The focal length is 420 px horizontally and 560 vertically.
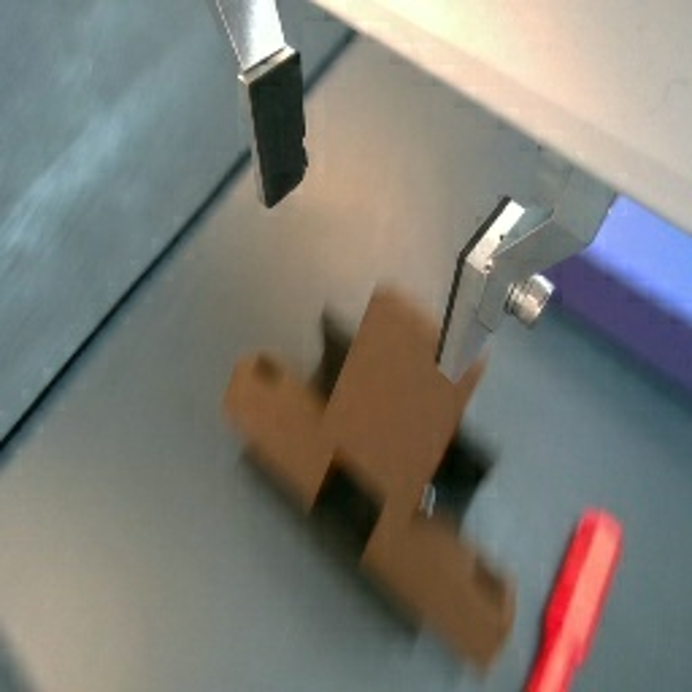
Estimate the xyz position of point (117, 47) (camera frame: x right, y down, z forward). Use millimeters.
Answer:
(-163, -165, 308)

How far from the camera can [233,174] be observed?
364mm

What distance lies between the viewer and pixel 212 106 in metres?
0.346

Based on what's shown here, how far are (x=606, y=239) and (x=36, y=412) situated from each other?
15.48 inches

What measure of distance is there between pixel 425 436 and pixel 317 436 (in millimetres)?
59

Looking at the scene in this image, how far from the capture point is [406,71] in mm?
402

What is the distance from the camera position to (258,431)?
0.246 m

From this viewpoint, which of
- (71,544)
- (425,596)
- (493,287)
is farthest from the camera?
(71,544)

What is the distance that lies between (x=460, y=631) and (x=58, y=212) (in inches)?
12.71

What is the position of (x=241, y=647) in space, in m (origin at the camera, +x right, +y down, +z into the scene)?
(-0.055, 0.130, 0.241)

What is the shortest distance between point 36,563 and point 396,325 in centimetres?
24.8

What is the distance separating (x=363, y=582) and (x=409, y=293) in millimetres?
163

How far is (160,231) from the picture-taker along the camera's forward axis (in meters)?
0.329

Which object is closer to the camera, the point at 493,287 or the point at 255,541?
the point at 493,287

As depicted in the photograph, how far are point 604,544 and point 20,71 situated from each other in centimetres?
42.7

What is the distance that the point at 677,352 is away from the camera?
0.264 meters

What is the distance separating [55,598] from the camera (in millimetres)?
253

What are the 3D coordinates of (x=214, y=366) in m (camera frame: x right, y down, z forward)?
(-0.088, 0.011, 0.302)

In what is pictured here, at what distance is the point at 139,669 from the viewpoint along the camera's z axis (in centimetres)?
23.8

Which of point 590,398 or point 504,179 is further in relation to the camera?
point 504,179

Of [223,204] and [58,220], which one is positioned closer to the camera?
[58,220]

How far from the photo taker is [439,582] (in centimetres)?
20.9

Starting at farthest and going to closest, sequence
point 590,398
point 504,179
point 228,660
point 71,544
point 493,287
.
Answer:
point 504,179 > point 590,398 > point 71,544 > point 228,660 > point 493,287
